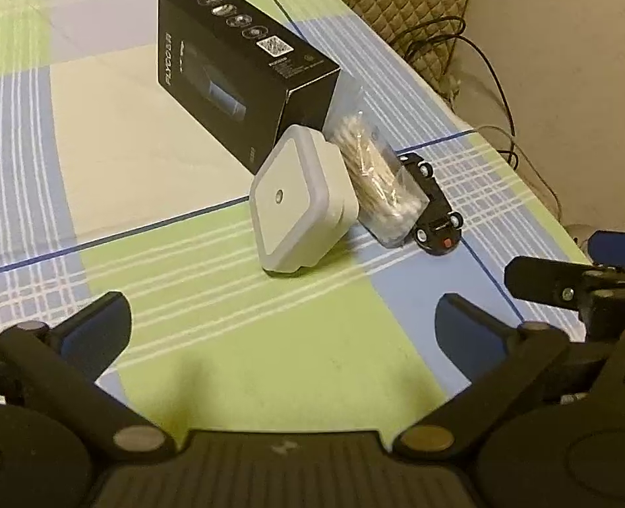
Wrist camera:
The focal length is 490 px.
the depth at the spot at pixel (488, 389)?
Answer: 7.6cm.
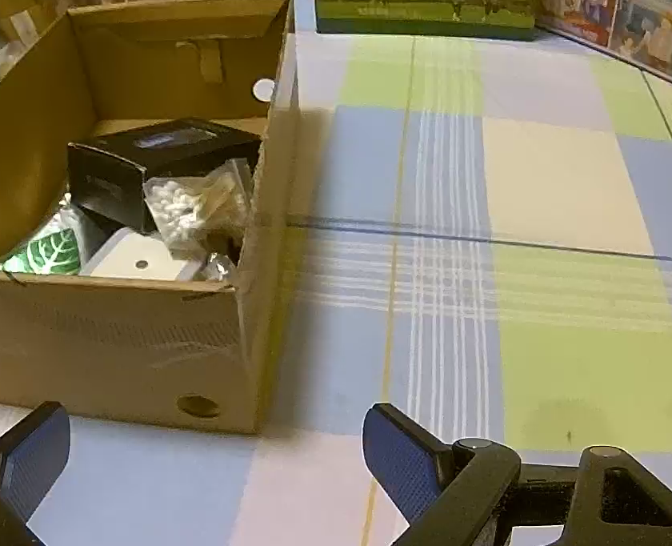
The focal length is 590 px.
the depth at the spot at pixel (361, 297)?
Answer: 41.6cm.
